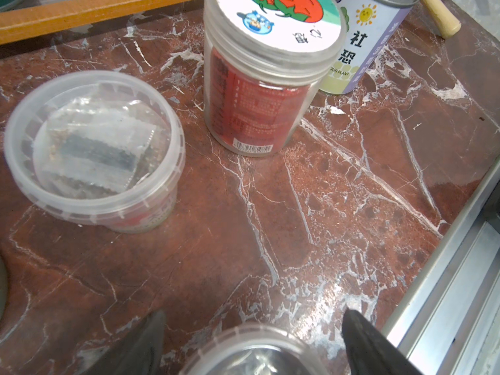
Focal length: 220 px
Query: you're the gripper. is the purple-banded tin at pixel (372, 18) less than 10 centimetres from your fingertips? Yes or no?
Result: No.
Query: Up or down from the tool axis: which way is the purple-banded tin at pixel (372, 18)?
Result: Up.
